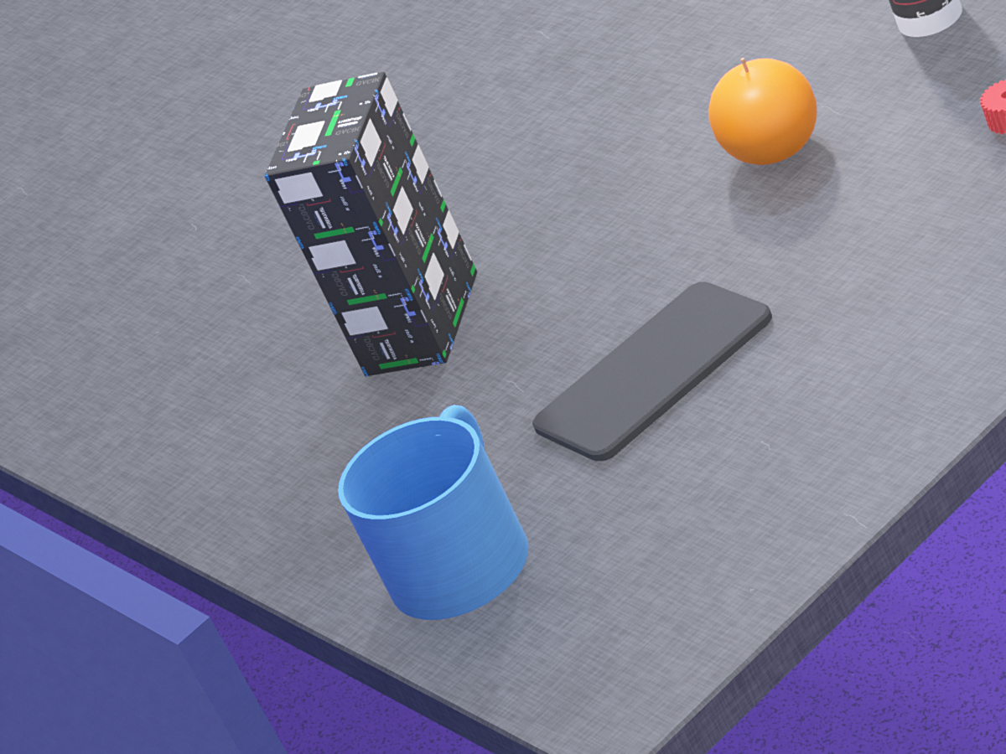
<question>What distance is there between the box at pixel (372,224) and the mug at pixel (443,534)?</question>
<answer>0.26 m</answer>
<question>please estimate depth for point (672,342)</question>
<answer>1.95 m</answer>
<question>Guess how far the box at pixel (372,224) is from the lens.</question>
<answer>1.98 m</answer>
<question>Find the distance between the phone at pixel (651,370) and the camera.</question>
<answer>1.94 m</answer>
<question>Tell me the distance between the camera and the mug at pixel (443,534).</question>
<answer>1.80 m</answer>
